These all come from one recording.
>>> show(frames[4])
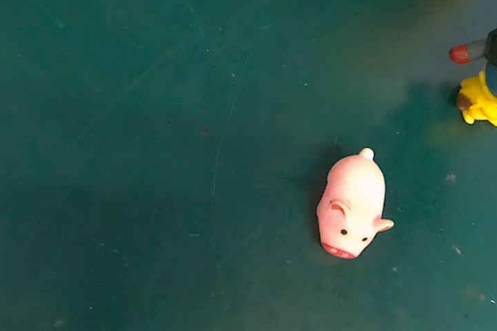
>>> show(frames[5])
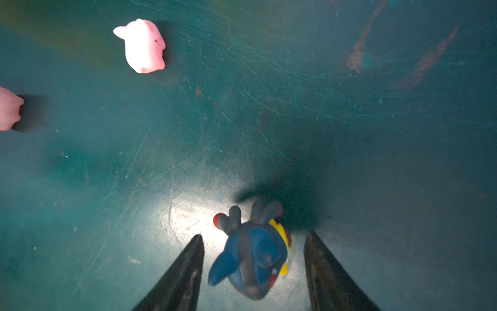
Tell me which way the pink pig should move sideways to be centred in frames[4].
left
